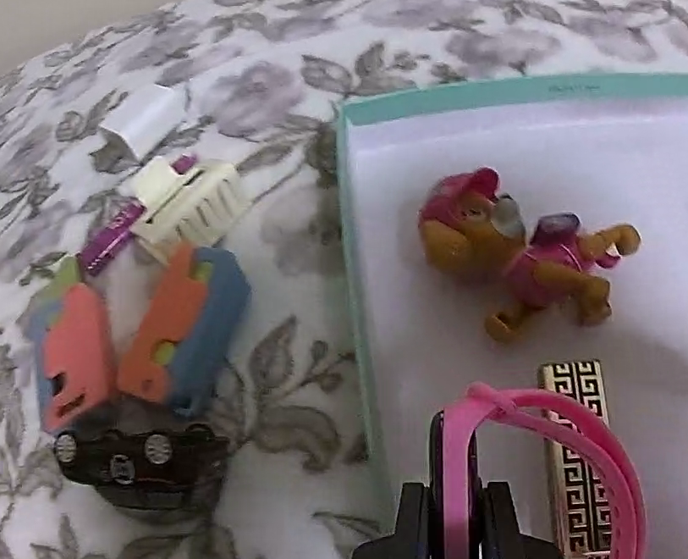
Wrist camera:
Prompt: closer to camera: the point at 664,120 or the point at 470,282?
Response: point at 470,282

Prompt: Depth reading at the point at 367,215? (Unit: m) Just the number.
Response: 0.229

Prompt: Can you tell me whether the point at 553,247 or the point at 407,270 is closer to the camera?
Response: point at 553,247

